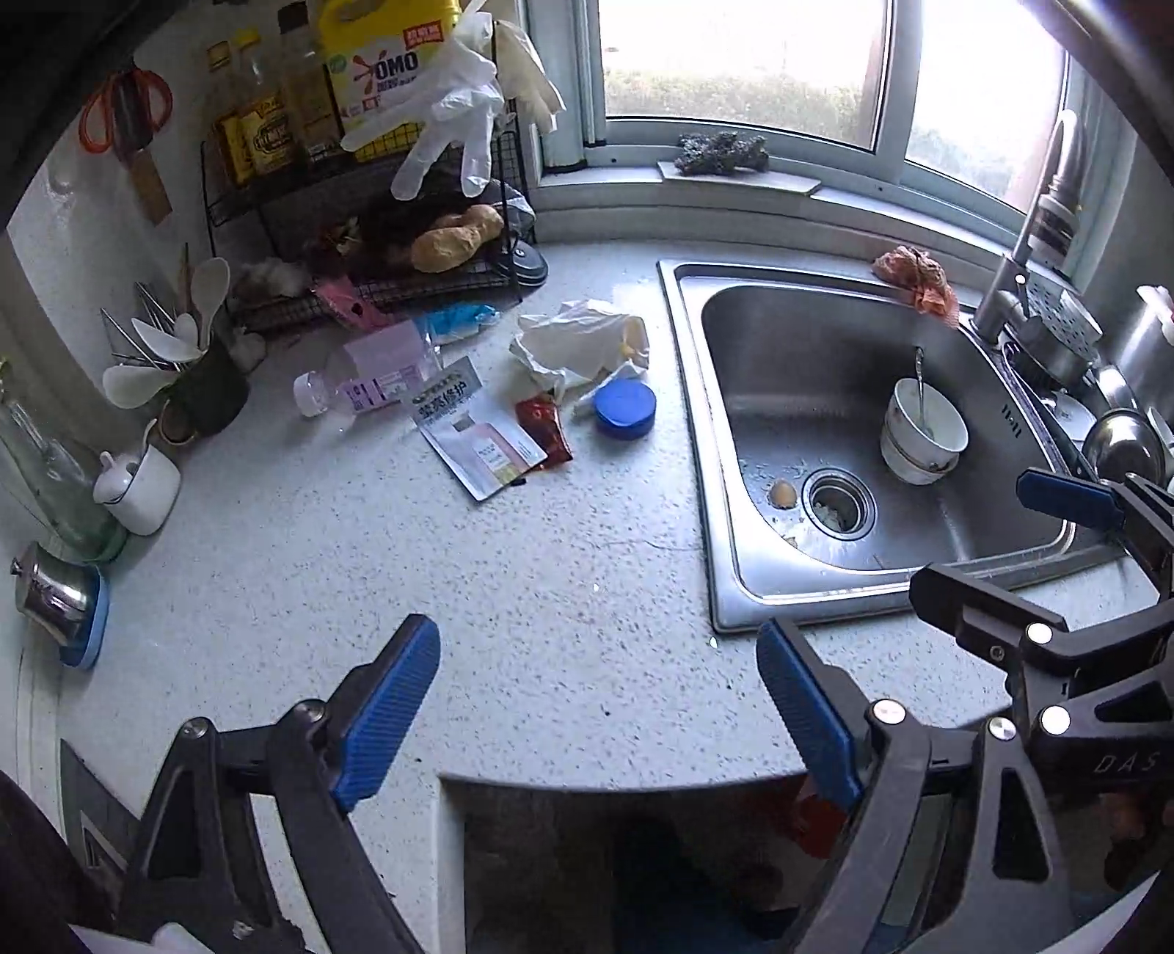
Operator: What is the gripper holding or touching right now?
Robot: The gripper is open and isn't holding anything.
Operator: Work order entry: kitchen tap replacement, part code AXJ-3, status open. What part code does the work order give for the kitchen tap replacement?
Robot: AXJ-3
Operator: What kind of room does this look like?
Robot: A kitchen.
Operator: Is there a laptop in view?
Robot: No, there isn't.
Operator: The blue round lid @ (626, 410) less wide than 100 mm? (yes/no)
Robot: yes
